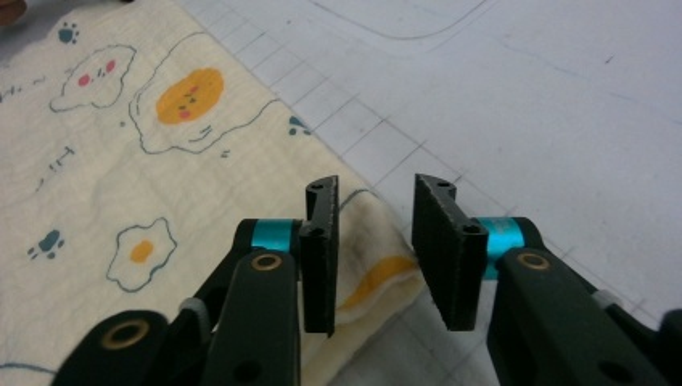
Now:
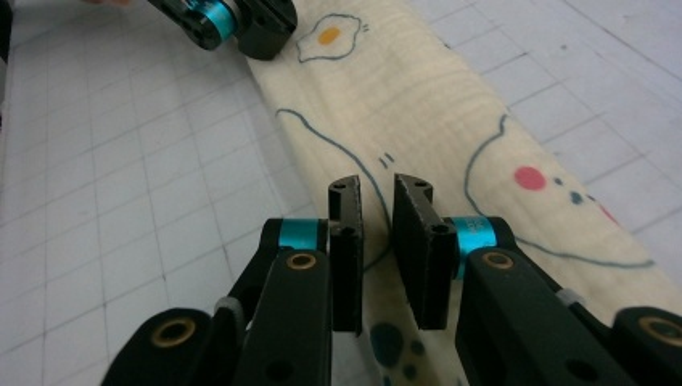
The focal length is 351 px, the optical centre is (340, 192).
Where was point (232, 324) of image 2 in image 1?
on the gripper
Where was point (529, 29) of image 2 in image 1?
[269, 16]
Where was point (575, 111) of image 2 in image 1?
[290, 62]
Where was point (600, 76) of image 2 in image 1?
[309, 35]
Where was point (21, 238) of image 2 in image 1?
out of view
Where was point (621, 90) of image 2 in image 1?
[320, 40]
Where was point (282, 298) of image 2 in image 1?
on the gripper
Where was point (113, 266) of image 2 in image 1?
out of view
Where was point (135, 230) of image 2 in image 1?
out of view
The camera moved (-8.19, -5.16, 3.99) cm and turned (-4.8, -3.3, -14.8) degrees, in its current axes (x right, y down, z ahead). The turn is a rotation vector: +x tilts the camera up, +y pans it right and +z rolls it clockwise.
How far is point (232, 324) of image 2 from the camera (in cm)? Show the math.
Match in image 1: it moves with the camera, so can't triangulate
Estimated depth ≈ 5.9 cm
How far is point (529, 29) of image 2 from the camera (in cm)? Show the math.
Match in image 1: (269, 16)
Lens distortion: small
With the camera's turn undone = (269, 16) rotated by (4.8, 3.3, 14.8) degrees = (340, -31)
Shift in x = 340 - 529 = -189 px
Pixels from centre = 340 - 340 = 0 px
Depth = (focal length · move right - pixels from centre · move ahead) / shift = (351 · (-8.19) - 0 · 3.99) / (-189) = (-2874.69 - 0) / (-189) = -2874.69 / (-189) = 15.2 cm
